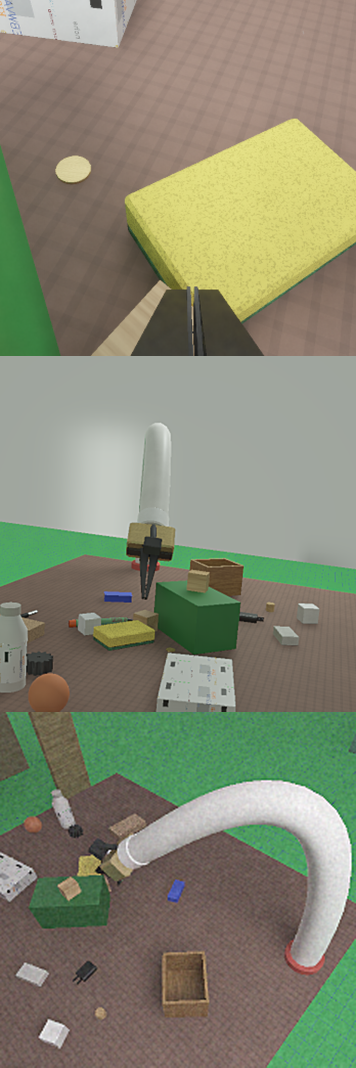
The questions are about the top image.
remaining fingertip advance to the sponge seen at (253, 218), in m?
0.071 m
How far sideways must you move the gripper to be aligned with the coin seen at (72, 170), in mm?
Left: 60 mm
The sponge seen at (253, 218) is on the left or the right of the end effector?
Right
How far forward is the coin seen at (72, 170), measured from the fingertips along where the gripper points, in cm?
11.6 cm
